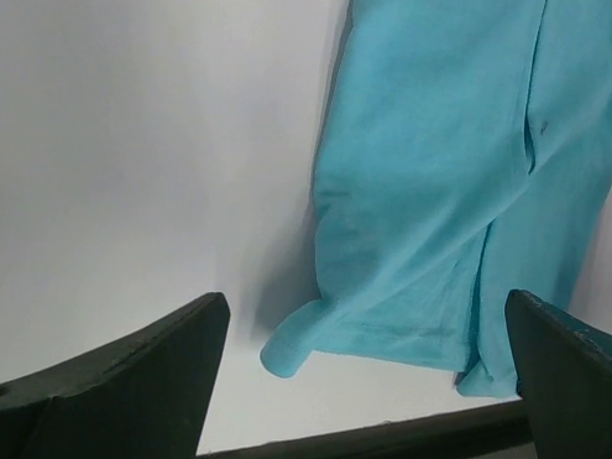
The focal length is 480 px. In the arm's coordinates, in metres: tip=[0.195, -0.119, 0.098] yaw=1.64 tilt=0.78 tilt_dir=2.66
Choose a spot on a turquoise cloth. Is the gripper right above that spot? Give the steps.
Turquoise cloth: pixel (496, 72)
Spot straight below the gripper: (278, 239)
Offset right in the picture ≈ 0.122 m
Offset up in the picture ≈ 0.078 m
Picture right, in the arm's axes = (cos(yaw), sin(yaw)) = (cos(1.64), sin(1.64)) = (-0.069, 0.998)
Picture up, in the arm's axes = (-sin(yaw), cos(yaw)) = (-0.998, -0.069)
Move = offset right · picture right + offset up · picture up = 0.122 · (-0.069, 0.998) + 0.078 · (-0.998, -0.069) = (-0.086, 0.116) m
New position = tip + move = (0.195, -0.119) + (-0.086, 0.116) = (0.109, -0.003) m
Distance to move = √((-0.086)² + 0.116²) = 0.144 m
Lined up (within 0.02 m)? 0.144 ≥ 0.02, so no
